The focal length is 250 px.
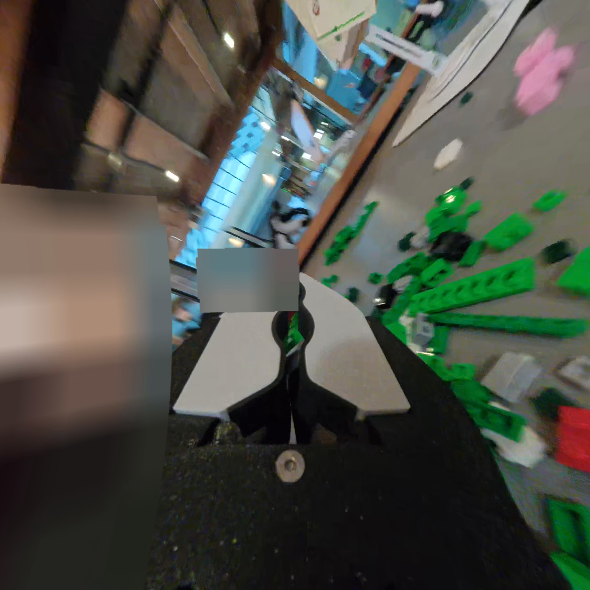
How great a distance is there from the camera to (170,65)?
11.791 ft

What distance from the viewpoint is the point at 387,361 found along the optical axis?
7.7 cm

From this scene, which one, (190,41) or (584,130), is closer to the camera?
(584,130)

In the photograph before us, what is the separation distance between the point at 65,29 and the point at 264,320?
109.10 inches

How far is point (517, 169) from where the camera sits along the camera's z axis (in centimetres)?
15.0

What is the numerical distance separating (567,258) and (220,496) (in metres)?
0.145

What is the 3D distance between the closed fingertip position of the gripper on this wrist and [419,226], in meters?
0.150

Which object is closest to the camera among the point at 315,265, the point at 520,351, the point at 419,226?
the point at 520,351

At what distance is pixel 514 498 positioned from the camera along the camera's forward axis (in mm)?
79

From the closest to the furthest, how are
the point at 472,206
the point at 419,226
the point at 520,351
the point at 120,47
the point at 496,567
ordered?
the point at 496,567
the point at 520,351
the point at 472,206
the point at 419,226
the point at 120,47

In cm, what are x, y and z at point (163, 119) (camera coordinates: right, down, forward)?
(-216.4, -289.8, 407.7)

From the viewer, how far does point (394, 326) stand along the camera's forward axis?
161 mm

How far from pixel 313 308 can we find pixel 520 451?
80 mm

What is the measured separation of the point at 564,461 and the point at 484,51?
1.391 ft

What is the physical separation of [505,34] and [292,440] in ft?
1.469

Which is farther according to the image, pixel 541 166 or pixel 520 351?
pixel 541 166

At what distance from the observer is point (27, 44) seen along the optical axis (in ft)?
5.239

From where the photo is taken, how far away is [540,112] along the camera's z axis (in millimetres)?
157

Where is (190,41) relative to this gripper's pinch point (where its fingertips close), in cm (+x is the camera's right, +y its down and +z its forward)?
(-145.6, -351.5, 330.4)

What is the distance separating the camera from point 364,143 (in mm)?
609

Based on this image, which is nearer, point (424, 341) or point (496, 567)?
point (496, 567)

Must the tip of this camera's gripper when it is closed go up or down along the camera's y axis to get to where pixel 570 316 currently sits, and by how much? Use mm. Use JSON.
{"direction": "down", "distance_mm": 17}

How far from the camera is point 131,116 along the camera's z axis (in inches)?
116.99

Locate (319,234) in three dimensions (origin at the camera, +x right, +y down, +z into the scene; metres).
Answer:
(0.070, -0.172, 0.701)

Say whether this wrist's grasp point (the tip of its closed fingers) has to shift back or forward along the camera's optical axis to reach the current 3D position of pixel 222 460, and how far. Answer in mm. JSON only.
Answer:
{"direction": "back", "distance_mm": 93}

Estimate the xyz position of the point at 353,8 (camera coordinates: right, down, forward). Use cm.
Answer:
(6.3, -30.9, 26.7)

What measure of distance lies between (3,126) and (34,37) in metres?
0.605
